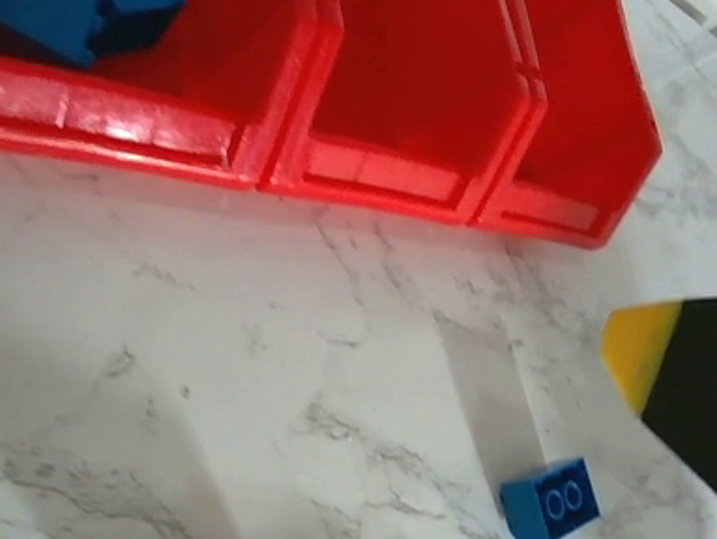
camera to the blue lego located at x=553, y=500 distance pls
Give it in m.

0.35 metres

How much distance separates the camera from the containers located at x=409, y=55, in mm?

384 millimetres

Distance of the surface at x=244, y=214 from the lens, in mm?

312 millimetres

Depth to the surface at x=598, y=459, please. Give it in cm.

42 centimetres

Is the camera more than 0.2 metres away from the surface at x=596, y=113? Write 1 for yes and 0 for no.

1

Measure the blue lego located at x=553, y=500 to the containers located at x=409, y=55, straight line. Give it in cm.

24 centimetres

